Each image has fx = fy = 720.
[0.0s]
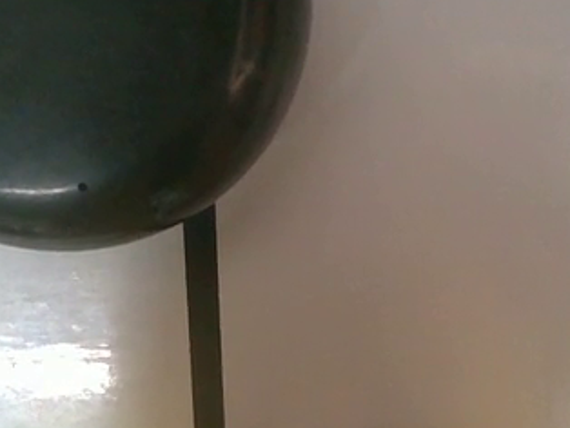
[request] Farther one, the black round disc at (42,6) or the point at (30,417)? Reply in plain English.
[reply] The point at (30,417), I'd say.
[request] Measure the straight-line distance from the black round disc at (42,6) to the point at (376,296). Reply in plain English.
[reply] approx 49 millimetres
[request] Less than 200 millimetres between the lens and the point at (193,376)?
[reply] Yes.
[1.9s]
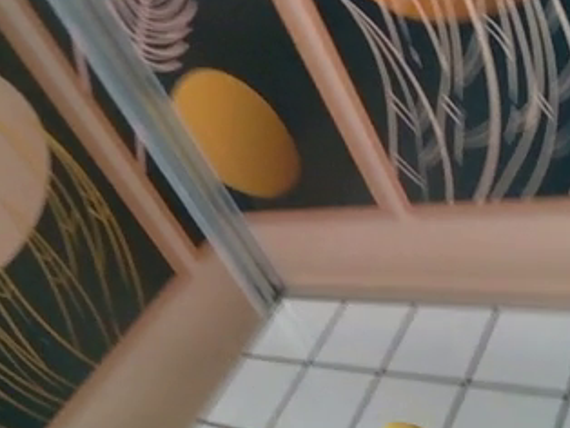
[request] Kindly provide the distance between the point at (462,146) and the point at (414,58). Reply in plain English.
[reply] 98 millimetres
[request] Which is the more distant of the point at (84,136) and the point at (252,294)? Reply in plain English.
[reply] Looks like the point at (252,294).
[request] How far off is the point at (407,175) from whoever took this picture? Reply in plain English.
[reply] Somewhere near 741 millimetres.
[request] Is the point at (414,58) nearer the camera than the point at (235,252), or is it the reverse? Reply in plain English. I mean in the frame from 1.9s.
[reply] The point at (414,58) is closer to the camera.
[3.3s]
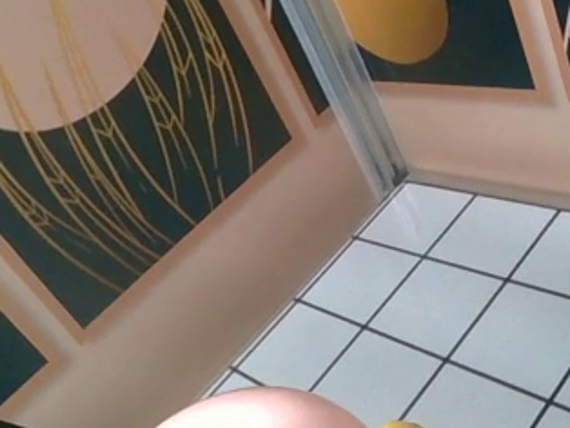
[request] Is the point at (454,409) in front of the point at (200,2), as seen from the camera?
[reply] Yes.
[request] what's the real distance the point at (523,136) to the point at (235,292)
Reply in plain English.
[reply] It comes to 348 millimetres.
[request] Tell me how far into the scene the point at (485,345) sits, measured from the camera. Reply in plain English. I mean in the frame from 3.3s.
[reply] Maybe 607 millimetres.
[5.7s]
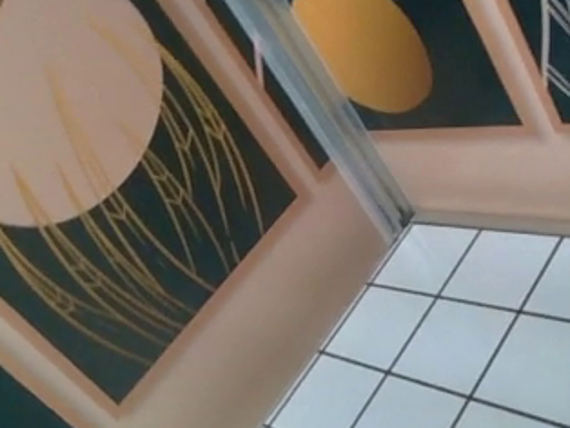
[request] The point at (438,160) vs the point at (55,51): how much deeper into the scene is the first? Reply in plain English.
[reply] Approximately 153 millimetres.
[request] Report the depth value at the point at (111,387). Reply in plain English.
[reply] 720 millimetres.
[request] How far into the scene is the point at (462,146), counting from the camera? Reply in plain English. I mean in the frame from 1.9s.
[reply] Maybe 678 millimetres.
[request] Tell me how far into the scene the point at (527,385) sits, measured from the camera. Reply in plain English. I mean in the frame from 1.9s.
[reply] Somewhere near 653 millimetres.
